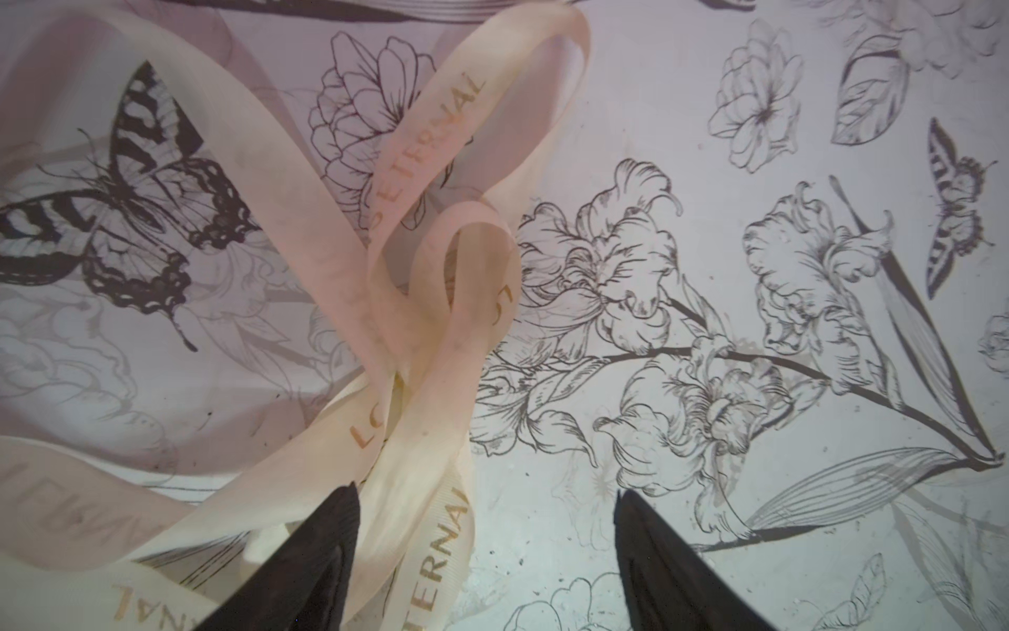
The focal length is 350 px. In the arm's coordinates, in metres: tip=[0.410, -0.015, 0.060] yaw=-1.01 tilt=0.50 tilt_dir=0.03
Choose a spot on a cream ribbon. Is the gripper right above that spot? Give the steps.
Cream ribbon: at (79, 520)
Spot straight below the gripper: (450, 444)
Gap right in the image ≈ -0.110 m
Gap up in the image ≈ -0.008 m
Image right, in the arm's axes = (cos(yaw), sin(yaw)) = (cos(-1.01), sin(-1.01)) = (0.532, -0.847)
Image up, in the arm's axes = (-sin(yaw), cos(yaw)) = (0.847, 0.532)
Move = gap right × image right + gap up × image up = -0.110 × (0.532, -0.847) + (-0.008) × (0.847, 0.532) = (-0.065, 0.089) m
Goal = tip + move = (0.410, -0.015) + (-0.065, 0.089) = (0.345, 0.074) m
Distance to move = √((-0.065)² + 0.089²) = 0.110 m
Lined up (within 0.02 m)? 0.110 ≥ 0.02, so no
